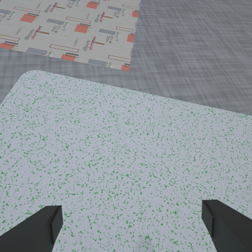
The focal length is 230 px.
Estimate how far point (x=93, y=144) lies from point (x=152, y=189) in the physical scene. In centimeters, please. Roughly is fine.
Roughly 7 centimeters.
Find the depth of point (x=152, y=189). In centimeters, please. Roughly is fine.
It's 19 centimeters away.
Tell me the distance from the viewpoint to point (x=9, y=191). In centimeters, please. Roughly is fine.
Looks like 18 centimeters.
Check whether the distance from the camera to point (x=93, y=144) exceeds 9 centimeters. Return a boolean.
True
